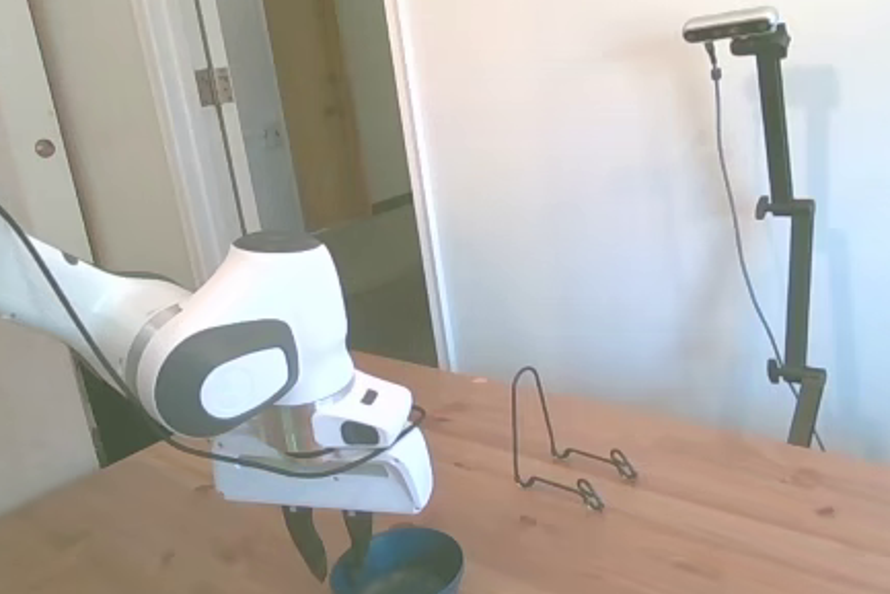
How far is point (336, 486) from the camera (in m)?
0.705
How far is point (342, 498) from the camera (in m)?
0.709
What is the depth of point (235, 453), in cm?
71.6
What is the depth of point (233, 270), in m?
0.608
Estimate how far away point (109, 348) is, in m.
0.613
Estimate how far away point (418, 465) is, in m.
0.685
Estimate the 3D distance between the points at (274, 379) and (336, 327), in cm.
7.1
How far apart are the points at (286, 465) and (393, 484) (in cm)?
9.9
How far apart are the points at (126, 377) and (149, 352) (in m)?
0.037
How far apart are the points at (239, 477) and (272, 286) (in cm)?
22.0
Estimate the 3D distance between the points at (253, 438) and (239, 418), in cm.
12.7
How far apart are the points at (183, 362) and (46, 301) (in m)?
0.125
